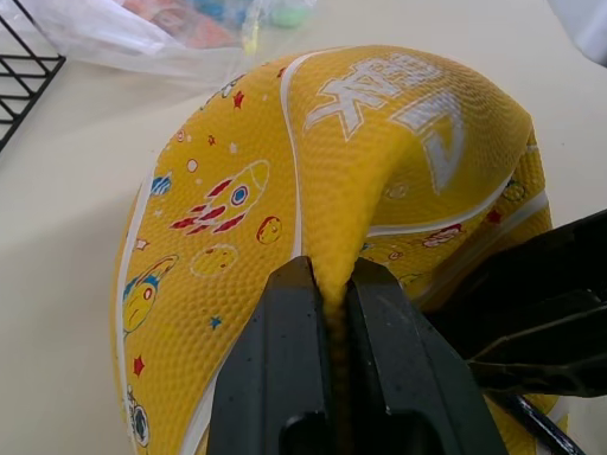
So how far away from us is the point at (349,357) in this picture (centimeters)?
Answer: The depth is 7.5 cm.
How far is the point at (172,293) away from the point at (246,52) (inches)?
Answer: Roughly 12.1 in in a straight line.
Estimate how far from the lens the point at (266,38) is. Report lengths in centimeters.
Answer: Its depth is about 41.9 cm.
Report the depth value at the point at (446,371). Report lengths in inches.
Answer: I'd say 2.5 in.
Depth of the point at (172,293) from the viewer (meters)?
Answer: The point at (172,293) sits about 0.116 m away.
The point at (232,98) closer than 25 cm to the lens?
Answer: yes
